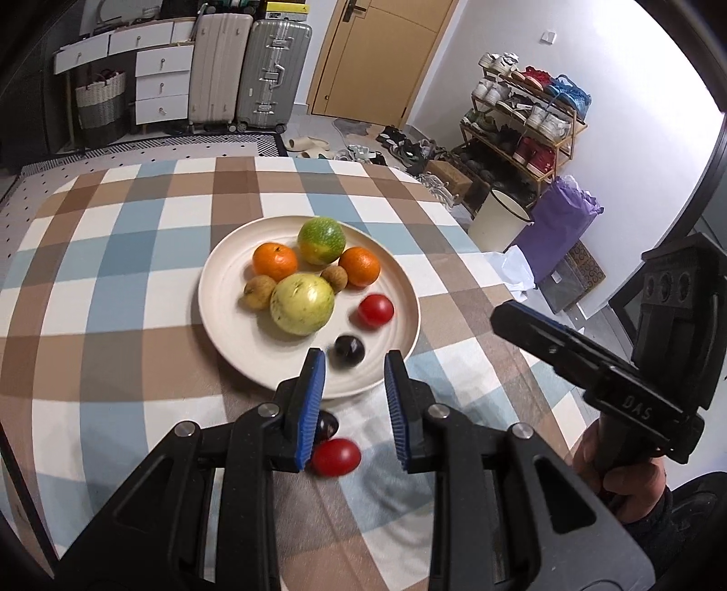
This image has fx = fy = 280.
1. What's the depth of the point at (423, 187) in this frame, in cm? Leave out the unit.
60.4
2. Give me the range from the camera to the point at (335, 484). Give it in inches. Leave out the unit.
7.4
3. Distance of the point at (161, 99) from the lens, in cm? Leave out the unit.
134.4
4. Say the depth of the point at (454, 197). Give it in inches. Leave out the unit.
67.7
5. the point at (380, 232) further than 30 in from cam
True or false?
False.
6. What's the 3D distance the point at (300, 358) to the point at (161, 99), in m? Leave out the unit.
2.292
